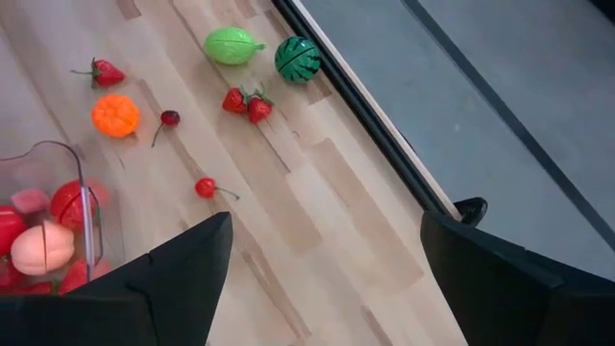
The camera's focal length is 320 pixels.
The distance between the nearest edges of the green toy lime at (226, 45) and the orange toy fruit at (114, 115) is 116 mm.
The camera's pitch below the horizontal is 72 deg.
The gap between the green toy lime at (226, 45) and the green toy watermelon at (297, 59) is 23 mm.
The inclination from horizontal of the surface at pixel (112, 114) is 7 deg.
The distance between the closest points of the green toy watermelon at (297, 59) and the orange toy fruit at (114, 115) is 182 mm.
